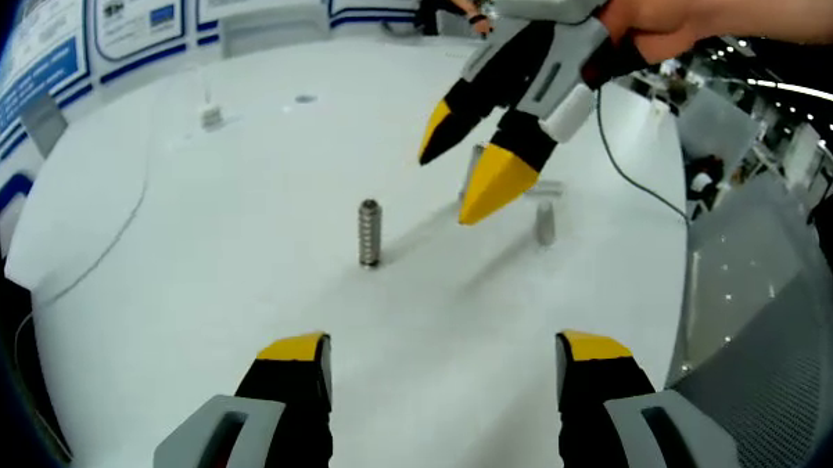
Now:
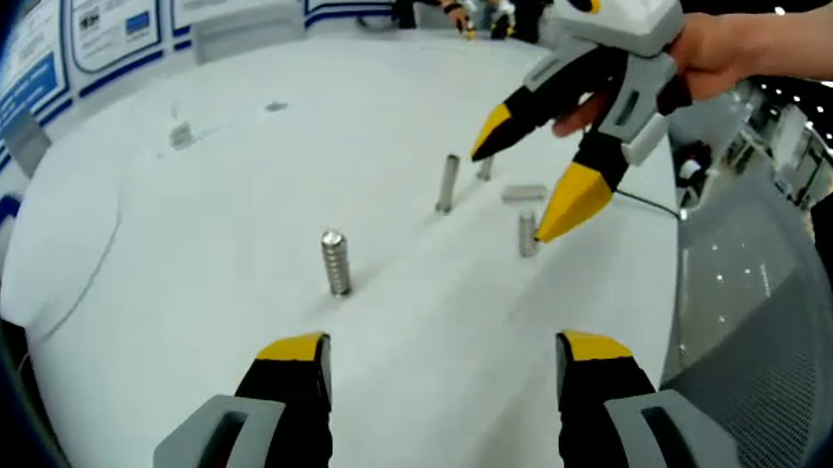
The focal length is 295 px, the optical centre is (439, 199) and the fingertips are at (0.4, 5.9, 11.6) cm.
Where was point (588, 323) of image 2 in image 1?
[597, 319]
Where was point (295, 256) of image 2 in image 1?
[316, 236]
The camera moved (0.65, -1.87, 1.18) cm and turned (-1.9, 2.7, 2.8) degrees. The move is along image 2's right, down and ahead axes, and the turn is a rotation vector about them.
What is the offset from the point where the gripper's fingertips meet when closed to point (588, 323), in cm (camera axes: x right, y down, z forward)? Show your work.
In image 1: (597, 319)
Lens distortion: too large to triangulate
Depth by eye: about 20.1 cm
Right of the camera: about 12.0 cm
Down from the camera: about 10.0 cm
Offset = (right, down, depth) - fingertips = (12.0, 10.0, 20.1) - (0.4, 5.9, 11.6) = (11.6, 4.1, 8.5) cm
If I closed now, would that point be between the fingertips? no
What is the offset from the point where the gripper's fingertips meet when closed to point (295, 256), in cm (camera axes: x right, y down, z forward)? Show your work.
In image 1: (316, 236)
Lens distortion: too large to triangulate
Depth by eye: about 21.2 cm
Right of the camera: about -11.4 cm
Down from the camera: about 4.6 cm
Offset = (right, down, depth) - fingertips = (-11.4, 4.6, 21.2) - (0.4, 5.9, 11.6) = (-11.8, -1.3, 9.6) cm
If I closed now, would that point be between the fingertips? no
